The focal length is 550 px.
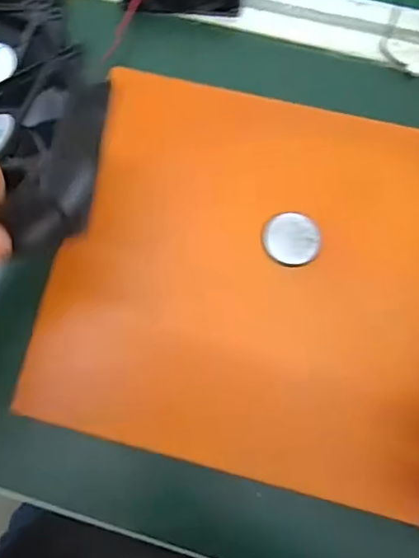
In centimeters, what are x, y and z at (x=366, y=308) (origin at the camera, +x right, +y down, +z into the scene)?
(8.1, 1.3, 31.1)

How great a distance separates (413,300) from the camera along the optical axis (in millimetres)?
307

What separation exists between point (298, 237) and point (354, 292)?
0.04m

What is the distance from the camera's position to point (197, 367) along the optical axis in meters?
0.30

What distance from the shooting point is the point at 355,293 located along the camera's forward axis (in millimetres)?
313

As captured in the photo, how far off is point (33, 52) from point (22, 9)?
0.03 metres

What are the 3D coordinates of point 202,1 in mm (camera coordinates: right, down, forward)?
(-5, -182, 341)

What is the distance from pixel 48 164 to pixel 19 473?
0.18 meters

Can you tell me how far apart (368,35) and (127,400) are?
0.27 m

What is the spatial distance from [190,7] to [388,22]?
0.420 ft

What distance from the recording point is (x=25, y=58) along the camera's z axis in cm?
31.0

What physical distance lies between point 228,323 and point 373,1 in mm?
231

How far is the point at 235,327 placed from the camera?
1.002 feet

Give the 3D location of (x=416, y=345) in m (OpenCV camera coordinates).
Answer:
(0.103, 0.031, 0.304)

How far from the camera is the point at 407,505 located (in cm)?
28.9

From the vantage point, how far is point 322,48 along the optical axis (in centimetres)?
35.2

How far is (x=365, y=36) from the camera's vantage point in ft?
1.16

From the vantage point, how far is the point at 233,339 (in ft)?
1.00
